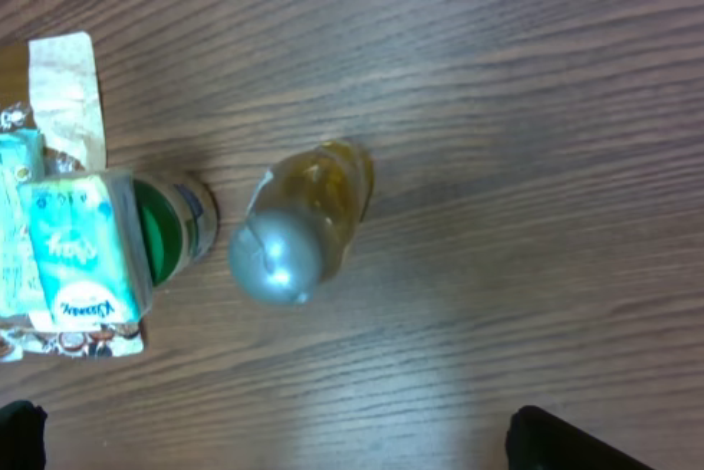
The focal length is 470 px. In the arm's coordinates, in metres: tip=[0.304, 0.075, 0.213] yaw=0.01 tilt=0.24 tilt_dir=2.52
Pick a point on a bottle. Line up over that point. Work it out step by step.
Bottle: pixel (292, 239)
Going straight down, the gripper lands at: (355, 216)
Error right in the image ≈ -0.010 m
Error up in the image ≈ 0.025 m (measured in the arm's xy plane; from this camera angle, the point appears below the landing spot)
Image right, in the arm's axes = (cos(yaw), sin(yaw)) = (cos(0.01), sin(0.01)) = (1.000, 0.010)
Image up, in the arm's axes = (-sin(yaw), cos(yaw)) = (-0.010, 1.000)
Move = error right · image right + error up · image up = -0.010 · (1.000, 0.010) + 0.025 · (-0.010, 1.000) = (-0.010, 0.025) m
Goal = tip + move = (0.304, 0.075) + (-0.010, 0.025) = (0.294, 0.100) m
Length of the move = √((-0.010)² + 0.025²) = 0.027 m
Lined up already (within 0.02 m)? 0.027 ≥ 0.02, so no
